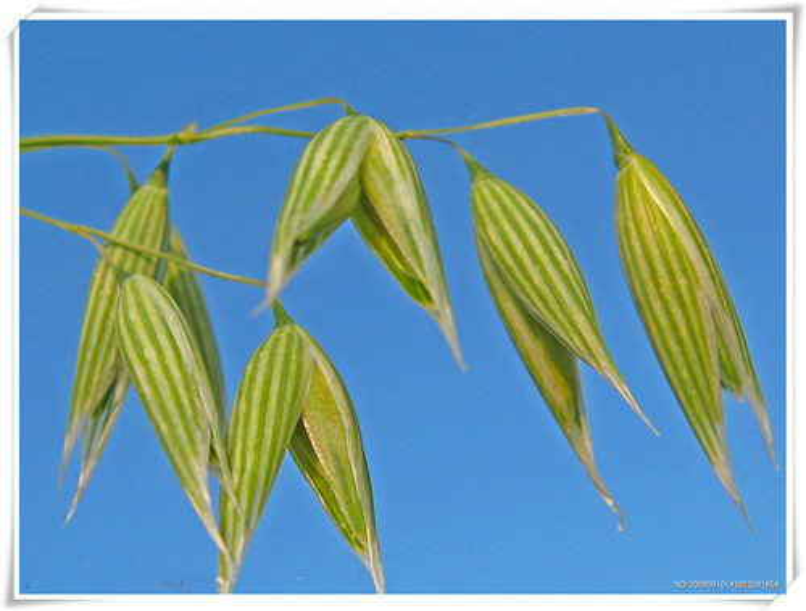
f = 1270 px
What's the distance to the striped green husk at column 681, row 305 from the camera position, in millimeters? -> 76
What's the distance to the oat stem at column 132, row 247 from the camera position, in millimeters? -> 77
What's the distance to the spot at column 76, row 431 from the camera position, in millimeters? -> 78
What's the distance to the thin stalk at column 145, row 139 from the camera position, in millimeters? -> 80
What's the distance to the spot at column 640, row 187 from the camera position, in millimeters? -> 78
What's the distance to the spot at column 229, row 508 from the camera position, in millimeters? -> 71
